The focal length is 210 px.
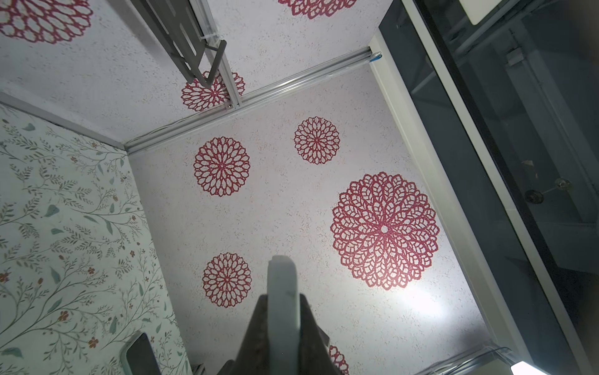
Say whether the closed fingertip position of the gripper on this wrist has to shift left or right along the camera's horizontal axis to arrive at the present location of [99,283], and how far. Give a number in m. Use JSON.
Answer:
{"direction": "left", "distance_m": 0.389}

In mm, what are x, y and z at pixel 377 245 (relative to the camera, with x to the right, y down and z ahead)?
(341, 198, 743)

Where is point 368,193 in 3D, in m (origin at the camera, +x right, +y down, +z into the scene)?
(0.316, 0.027, 0.761)

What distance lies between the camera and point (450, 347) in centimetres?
71.1

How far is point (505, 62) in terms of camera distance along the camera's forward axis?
63.88 inches

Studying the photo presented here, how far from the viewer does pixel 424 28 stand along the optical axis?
171.0 centimetres

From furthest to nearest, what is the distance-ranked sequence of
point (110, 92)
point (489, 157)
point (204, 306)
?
point (489, 157)
point (204, 306)
point (110, 92)

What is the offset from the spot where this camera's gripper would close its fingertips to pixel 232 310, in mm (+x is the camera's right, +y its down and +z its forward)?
(-166, 348, 625)

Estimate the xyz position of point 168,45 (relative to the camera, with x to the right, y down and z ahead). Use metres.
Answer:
(-0.194, -0.226, 0.362)

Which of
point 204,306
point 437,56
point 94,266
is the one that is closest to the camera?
point 94,266

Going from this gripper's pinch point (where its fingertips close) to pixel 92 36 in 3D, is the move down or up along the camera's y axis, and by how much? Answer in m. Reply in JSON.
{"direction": "up", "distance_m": 0.319}

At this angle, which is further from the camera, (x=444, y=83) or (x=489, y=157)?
(x=444, y=83)

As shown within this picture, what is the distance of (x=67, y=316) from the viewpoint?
37.1 centimetres

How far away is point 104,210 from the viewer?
1.749 feet

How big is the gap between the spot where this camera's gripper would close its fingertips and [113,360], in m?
0.544

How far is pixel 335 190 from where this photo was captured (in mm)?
762

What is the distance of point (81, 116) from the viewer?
22.17 inches

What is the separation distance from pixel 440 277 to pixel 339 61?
2.659ft

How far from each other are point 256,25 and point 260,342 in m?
0.607

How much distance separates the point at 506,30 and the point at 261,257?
2218 mm

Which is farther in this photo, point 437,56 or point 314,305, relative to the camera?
point 437,56

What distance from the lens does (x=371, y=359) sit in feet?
2.306

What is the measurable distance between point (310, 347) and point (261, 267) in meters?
0.708

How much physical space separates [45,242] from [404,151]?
0.992 meters

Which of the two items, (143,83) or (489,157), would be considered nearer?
(143,83)

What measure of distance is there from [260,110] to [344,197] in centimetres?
43.5

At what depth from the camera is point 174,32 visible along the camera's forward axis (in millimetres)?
350
